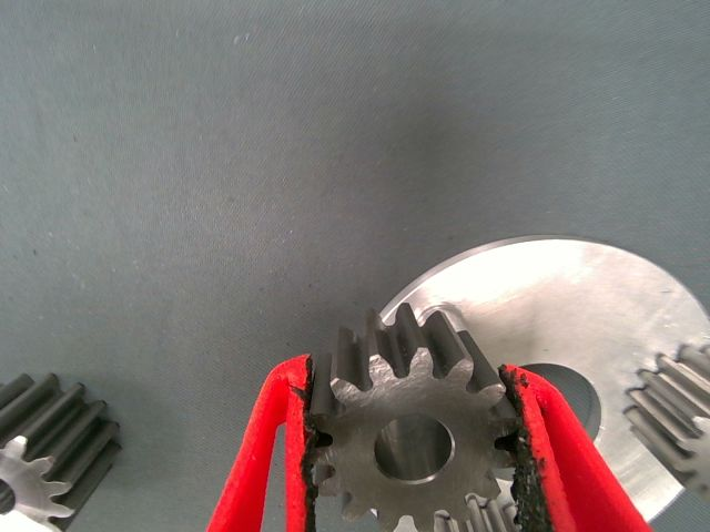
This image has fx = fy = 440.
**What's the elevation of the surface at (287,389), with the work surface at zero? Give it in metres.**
About 0.070 m.

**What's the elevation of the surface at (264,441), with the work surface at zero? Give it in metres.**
About 0.080 m.

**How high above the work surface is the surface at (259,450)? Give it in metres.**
About 0.082 m.

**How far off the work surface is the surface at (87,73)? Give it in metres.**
About 0.000 m.

